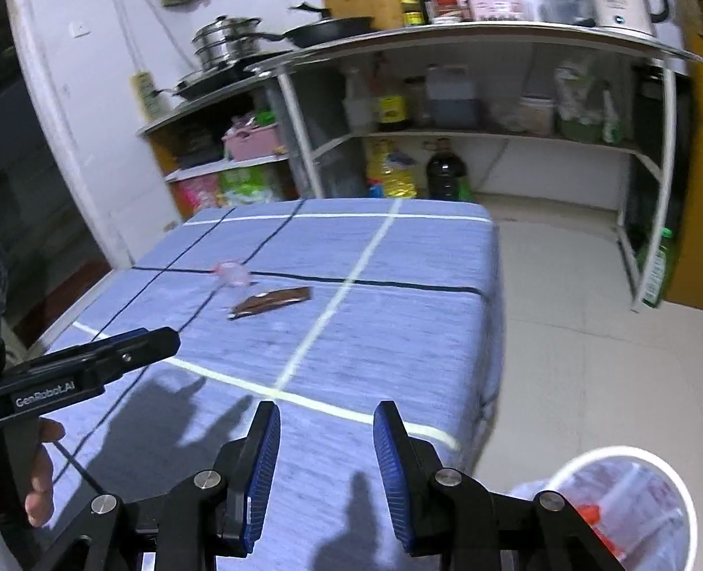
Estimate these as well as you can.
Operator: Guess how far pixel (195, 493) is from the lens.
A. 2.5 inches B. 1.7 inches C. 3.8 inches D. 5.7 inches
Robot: A
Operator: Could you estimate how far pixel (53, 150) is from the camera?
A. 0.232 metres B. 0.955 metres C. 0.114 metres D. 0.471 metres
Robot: B
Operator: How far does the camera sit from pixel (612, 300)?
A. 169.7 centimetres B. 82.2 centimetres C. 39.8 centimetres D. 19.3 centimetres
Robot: B
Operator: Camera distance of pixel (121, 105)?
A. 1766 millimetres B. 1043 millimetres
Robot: B
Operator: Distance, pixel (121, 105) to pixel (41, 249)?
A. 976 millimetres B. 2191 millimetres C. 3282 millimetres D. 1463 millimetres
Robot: B
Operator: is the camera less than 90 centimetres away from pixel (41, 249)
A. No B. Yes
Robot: A
